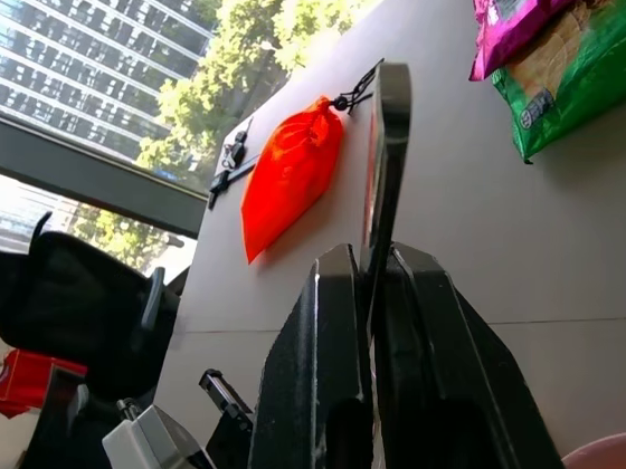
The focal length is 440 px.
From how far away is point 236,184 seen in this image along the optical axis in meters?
0.768

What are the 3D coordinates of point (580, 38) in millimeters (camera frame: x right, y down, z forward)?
(149, -110, 240)

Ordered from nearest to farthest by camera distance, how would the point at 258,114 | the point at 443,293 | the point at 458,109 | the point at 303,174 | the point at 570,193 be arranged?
1. the point at 443,293
2. the point at 570,193
3. the point at 458,109
4. the point at 303,174
5. the point at 258,114

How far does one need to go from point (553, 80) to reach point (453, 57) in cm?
15.1

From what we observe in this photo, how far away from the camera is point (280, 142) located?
0.487m

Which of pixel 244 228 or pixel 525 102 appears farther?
pixel 244 228

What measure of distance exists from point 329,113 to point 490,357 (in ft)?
1.528

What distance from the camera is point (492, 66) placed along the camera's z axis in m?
0.293

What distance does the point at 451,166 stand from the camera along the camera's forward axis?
1.120 feet

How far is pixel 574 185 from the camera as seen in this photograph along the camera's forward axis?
0.841 ft

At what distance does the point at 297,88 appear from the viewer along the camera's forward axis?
27.11 inches

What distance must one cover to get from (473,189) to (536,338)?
11.7 centimetres

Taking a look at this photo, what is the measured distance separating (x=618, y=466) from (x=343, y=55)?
20.94 inches

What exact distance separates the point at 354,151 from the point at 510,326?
0.267m

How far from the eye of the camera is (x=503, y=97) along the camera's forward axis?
30.3 centimetres

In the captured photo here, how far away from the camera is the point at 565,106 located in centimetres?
24.8

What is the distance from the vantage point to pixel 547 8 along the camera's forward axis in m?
0.260

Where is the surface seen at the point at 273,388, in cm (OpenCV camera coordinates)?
(-0.5, 2.1, 6.2)

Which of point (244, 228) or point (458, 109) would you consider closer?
point (458, 109)

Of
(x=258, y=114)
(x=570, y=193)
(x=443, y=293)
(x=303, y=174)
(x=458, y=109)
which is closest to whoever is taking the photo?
(x=443, y=293)

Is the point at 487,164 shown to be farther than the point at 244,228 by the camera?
No

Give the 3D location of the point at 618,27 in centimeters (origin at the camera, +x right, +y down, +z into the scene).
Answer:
(15.9, -10.8, 22.3)

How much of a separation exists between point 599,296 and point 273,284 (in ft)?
1.191
